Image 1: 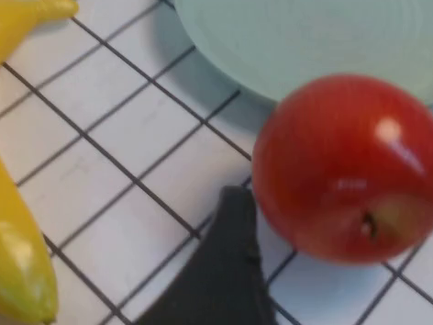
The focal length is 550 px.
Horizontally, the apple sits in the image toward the right.
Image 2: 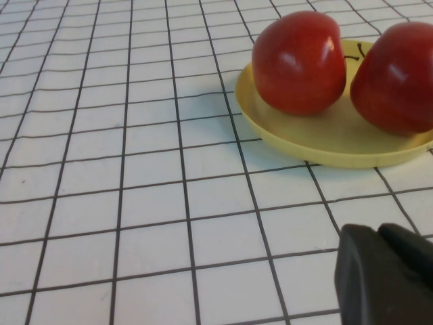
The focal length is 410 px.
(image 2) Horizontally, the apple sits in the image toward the right.
